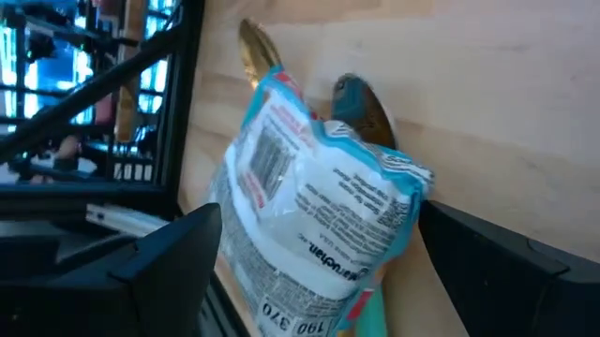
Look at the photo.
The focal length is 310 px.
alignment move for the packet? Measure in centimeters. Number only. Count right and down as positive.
-0.4, -1.0
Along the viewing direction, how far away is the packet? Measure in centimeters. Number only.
10.5
